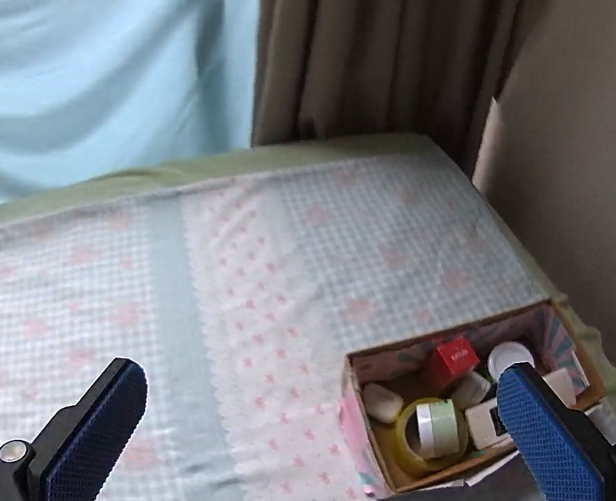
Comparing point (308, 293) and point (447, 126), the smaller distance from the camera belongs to point (308, 293).
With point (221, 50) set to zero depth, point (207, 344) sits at -326 mm.
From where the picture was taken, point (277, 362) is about 571 mm away.
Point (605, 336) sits 718 mm from the camera.
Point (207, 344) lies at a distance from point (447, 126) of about 771 mm.
